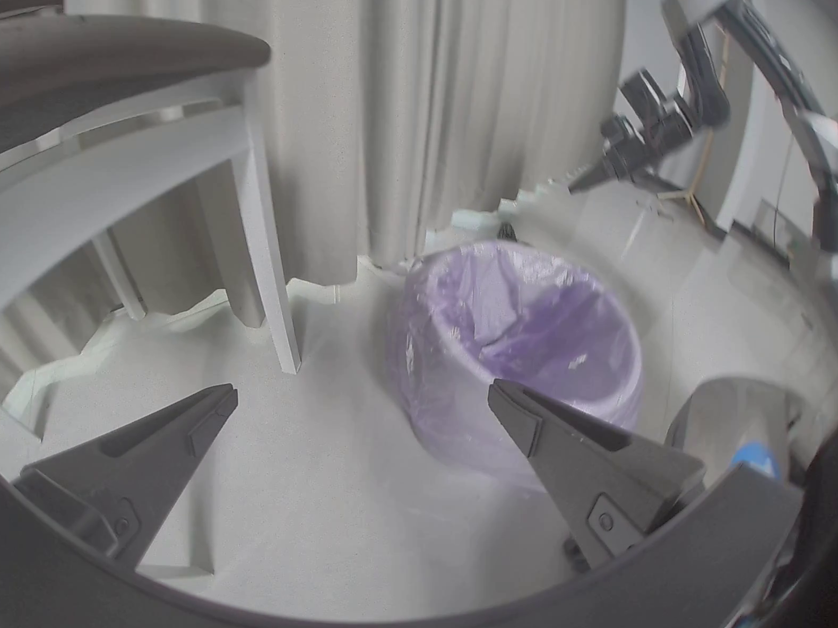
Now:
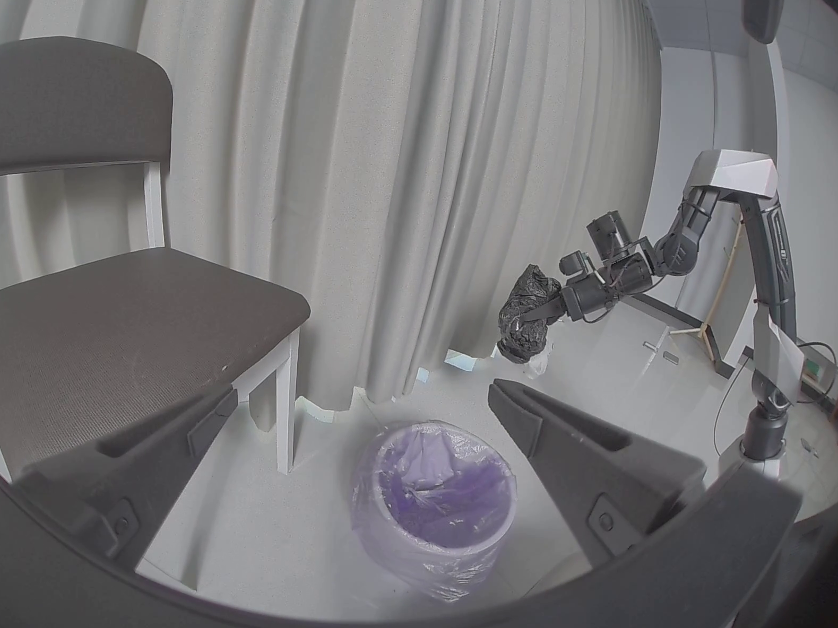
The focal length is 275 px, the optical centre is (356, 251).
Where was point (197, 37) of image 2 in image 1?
out of view
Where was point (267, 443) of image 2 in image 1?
[262, 343]
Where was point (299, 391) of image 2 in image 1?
[288, 271]
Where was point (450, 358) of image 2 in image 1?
[456, 217]
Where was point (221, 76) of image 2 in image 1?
out of view
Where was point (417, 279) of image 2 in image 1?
[413, 83]
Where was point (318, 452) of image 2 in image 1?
[329, 338]
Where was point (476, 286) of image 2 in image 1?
[473, 123]
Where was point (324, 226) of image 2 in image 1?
[279, 24]
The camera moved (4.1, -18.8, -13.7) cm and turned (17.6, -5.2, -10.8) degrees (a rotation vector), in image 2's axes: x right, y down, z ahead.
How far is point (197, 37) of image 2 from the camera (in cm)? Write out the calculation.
Same point in image 1: out of view, so can't triangulate
Estimated depth ≈ 35.6 cm
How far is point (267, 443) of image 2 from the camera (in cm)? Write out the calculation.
Same point in image 1: (262, 343)
Lens distortion: too large to triangulate
Estimated depth ≈ 55.9 cm
